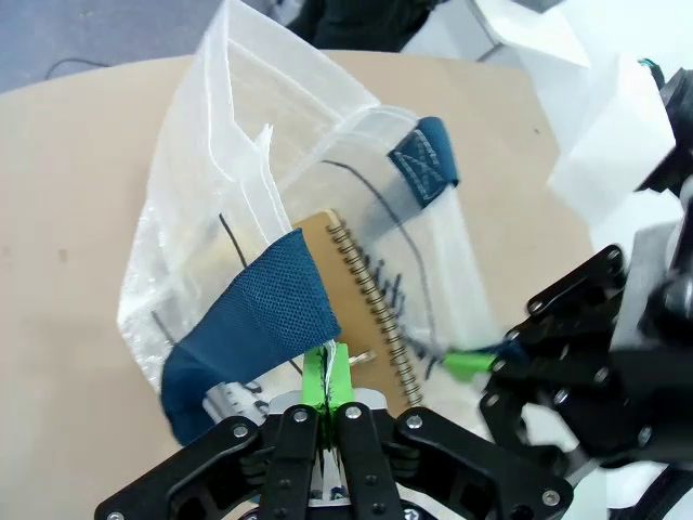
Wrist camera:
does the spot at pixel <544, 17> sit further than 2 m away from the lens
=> No
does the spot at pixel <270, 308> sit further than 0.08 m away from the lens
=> Yes
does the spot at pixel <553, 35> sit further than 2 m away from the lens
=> No
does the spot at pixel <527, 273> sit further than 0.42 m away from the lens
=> Yes
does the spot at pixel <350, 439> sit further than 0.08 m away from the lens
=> Yes
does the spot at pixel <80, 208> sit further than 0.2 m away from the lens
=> Yes
